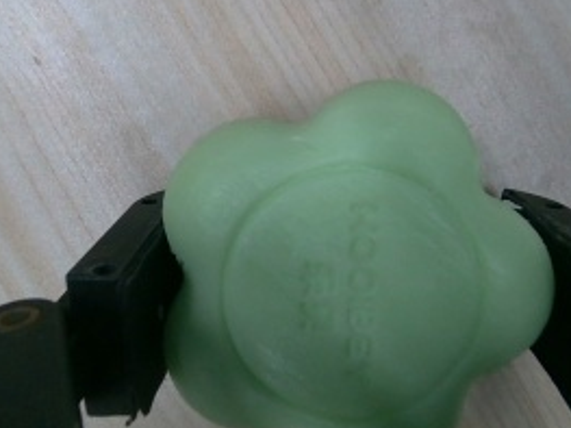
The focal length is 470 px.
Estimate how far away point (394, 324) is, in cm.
6.4
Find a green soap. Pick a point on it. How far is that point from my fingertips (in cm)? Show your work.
Where the fingertips would meet: at (334, 209), depth: about 11.2 cm
Green soap: at (365, 294), depth: about 6.4 cm
Forward = object depth - fingertip depth = 6.4 - 11.2 = -4.8 cm
Right of the fingertips: about 0.0 cm
Down from the fingertips: about 0.9 cm
Distance = sqrt(forward^2 + right^2 + down^2) = sqrt((-4.8)^2 + 0.0^2 + 0.9^2) = 4.9 cm
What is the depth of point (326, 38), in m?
0.10
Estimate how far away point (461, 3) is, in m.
0.10
